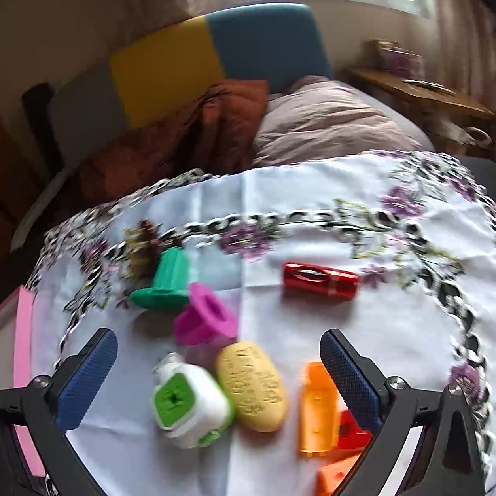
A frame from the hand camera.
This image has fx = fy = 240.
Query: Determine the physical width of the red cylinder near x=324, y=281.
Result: Approx. 2.3cm.
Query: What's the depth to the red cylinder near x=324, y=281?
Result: Approx. 18.8cm.
